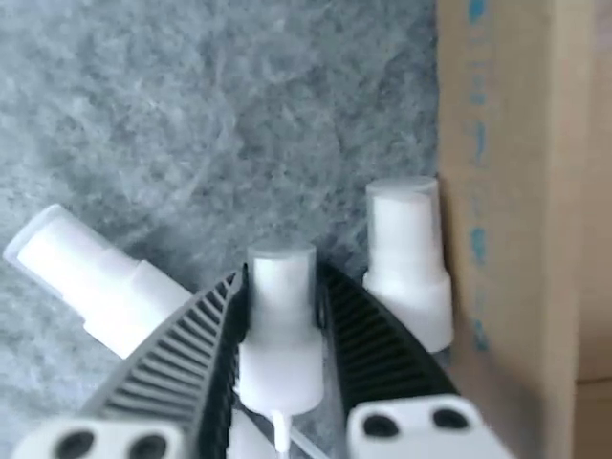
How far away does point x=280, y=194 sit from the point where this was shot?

It's 127 mm away.

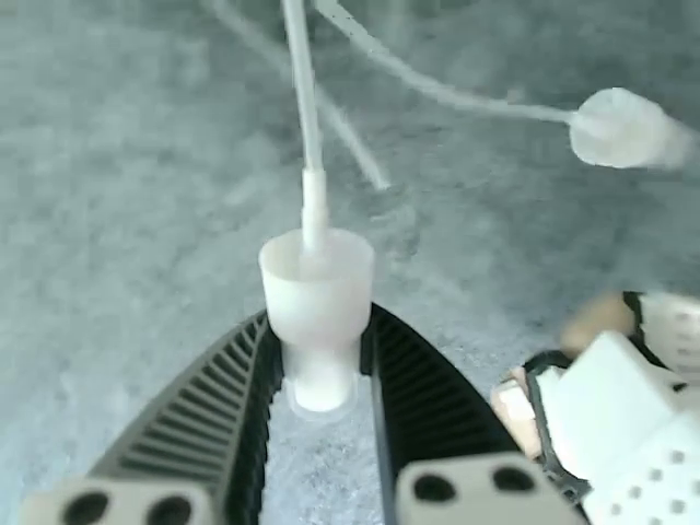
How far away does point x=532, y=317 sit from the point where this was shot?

It's 209 mm away.

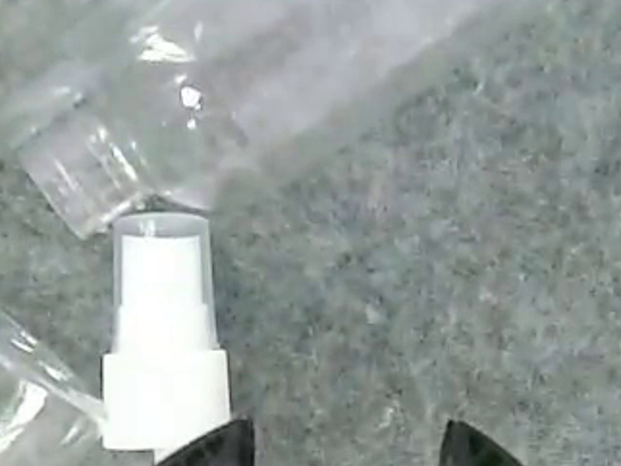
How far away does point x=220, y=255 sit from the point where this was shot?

It's 180 mm away.

